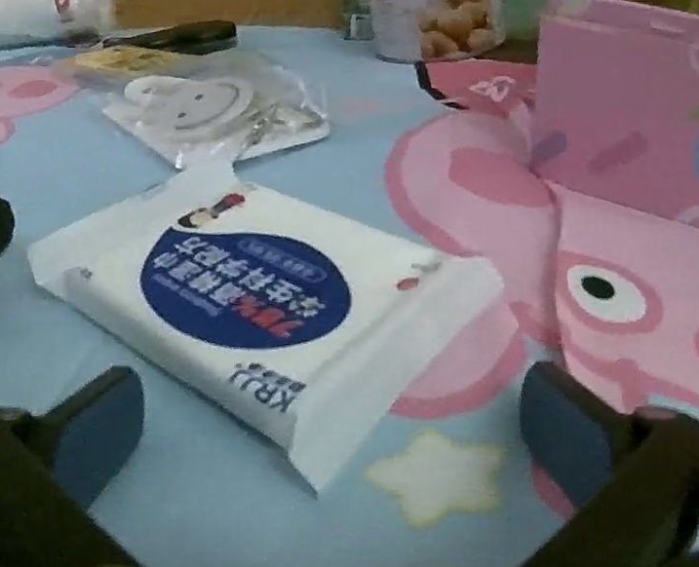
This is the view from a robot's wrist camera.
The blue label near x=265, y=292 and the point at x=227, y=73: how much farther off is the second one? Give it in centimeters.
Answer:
about 13.2 cm
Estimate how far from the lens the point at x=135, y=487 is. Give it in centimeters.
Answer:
about 14.0 cm
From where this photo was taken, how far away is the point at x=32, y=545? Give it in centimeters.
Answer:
about 6.4 cm
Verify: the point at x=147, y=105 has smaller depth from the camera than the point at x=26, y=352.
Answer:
no
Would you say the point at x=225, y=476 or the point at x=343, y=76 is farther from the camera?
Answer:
the point at x=343, y=76
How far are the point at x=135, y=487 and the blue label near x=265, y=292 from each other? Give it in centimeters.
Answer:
about 5.8 cm
